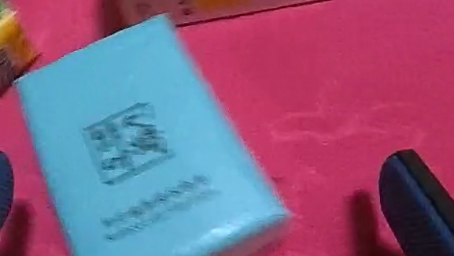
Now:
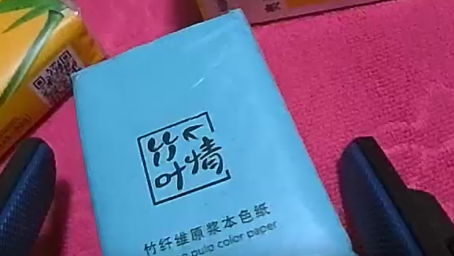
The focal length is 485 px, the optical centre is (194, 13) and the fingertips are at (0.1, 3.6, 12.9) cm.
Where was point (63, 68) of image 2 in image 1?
[1, 63]
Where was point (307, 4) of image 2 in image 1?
[219, 9]
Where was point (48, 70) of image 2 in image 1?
out of view
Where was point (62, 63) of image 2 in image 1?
[0, 59]
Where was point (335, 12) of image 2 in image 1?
[244, 16]
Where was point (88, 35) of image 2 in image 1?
[23, 34]
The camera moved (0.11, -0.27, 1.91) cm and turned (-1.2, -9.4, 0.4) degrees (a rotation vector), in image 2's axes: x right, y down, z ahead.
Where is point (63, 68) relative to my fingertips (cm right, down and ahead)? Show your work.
Same point in image 1: (1, 63)
Lens distortion: too large to triangulate
Depth ~ 14.7 cm
Right of the camera = (x - centre x) * depth / focal length = (63 - 194) * 14.7 / 485 = -4.0 cm
Down from the camera = (y - centre y) * depth / focal length = (68 - 13) * 14.7 / 485 = 1.7 cm
Offset = (right, down, depth) - fingertips = (-4.0, 1.7, 14.7) - (0.1, 3.6, 12.9) = (-4.1, -1.9, 1.8) cm
Between the fingers? no
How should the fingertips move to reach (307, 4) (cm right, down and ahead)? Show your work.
Same point in image 1: (219, 9)
Lens distortion: small
With the camera's turn undone = (219, 9) rotated by (1.2, 9.4, -0.4) degrees = (300, -2)
Shift in x = 300 - 307 = -7 px, too small to triangulate
Depth ~ 14.7 cm
Right of the camera = (x - centre x) * depth / focal length = (307 - 194) * 14.7 / 485 = 3.4 cm
Down from the camera = (y - centre y) * depth / focal length = (4 - 13) * 14.7 / 485 = -0.3 cm
Offset = (right, down, depth) - fingertips = (3.4, -0.3, 14.7) - (0.1, 3.6, 12.9) = (3.3, -3.9, 1.8) cm
Between the fingers? no
